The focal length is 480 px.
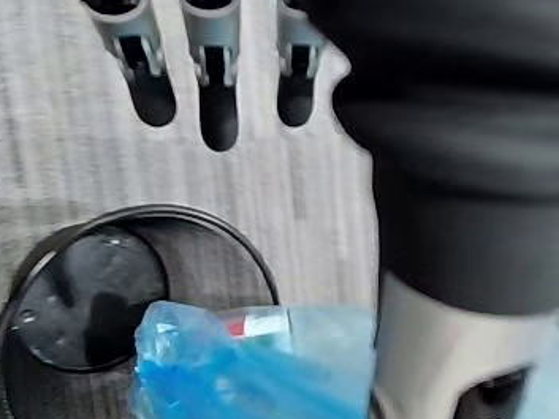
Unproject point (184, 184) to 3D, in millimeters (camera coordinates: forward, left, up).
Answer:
(585, 116, 31)

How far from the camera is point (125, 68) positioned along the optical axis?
153mm

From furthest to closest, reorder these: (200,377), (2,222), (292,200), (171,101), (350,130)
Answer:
1. (292,200)
2. (2,222)
3. (200,377)
4. (171,101)
5. (350,130)

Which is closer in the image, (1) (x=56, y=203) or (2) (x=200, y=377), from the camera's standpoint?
(2) (x=200, y=377)

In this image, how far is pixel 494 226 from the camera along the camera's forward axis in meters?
0.056

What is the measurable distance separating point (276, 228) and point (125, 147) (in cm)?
22.6

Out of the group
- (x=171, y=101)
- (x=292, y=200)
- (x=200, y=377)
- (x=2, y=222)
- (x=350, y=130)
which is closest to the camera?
(x=350, y=130)

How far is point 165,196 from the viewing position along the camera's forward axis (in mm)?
572

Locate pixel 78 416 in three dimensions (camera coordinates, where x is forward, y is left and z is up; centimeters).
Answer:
(53.9, 23.1, -23.8)

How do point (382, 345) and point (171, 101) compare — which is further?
point (171, 101)

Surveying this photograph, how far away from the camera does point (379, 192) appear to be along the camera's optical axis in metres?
0.066

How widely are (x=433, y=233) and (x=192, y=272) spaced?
1.785 feet

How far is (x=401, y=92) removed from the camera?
2.16 inches

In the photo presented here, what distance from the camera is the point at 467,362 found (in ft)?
0.217

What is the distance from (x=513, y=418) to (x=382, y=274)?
3.2 cm

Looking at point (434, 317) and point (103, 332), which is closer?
point (434, 317)

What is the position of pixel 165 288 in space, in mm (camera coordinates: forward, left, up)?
(570, 137, -95)

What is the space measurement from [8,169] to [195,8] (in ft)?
1.490

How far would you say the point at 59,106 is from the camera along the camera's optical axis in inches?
20.44

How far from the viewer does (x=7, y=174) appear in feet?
1.635

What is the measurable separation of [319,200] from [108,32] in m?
0.576

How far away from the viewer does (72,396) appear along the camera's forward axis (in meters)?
0.534
